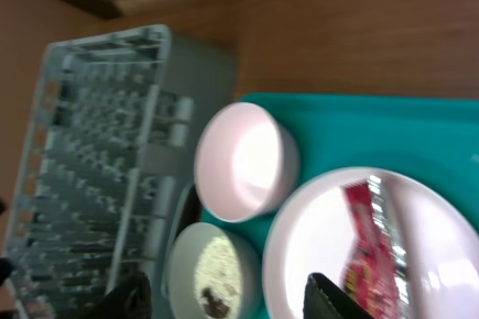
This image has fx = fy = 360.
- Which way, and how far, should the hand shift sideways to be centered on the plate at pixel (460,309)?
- right by 158 millimeters
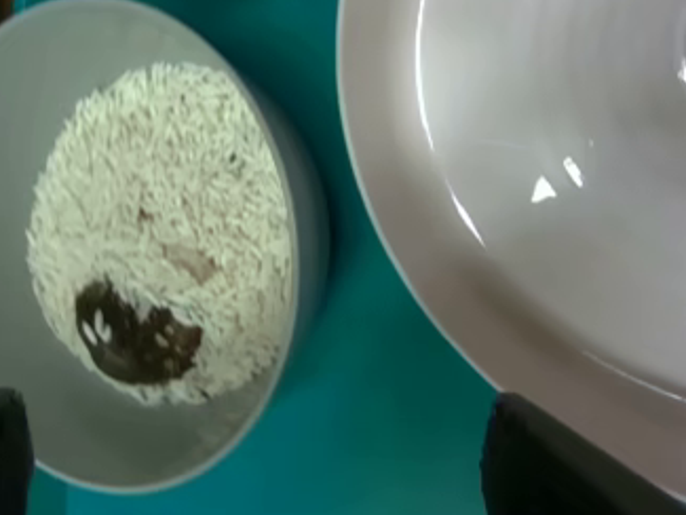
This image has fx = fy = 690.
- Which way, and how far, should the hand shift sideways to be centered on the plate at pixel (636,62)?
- right by 83 millimeters
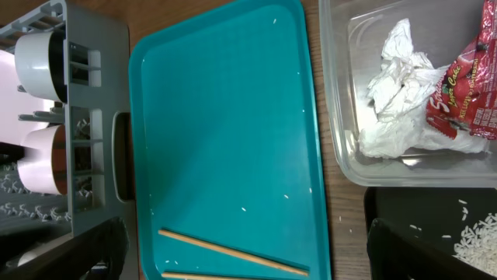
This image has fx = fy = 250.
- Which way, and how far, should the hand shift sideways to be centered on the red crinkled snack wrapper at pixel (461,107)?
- right by 170 millimeters
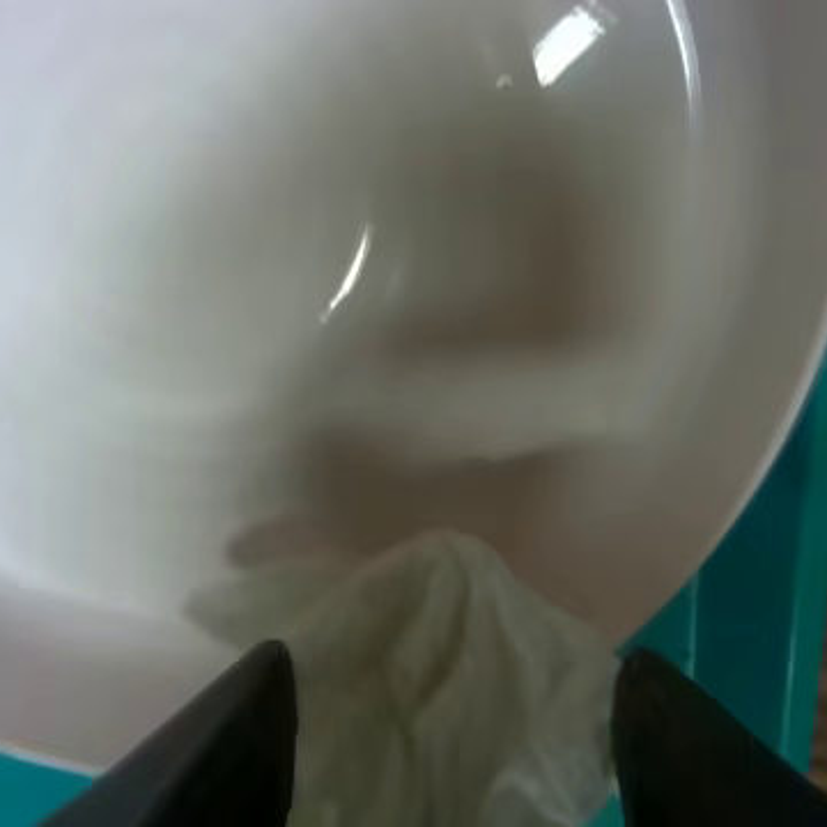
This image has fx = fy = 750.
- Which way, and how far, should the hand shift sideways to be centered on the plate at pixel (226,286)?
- left by 36 millimeters
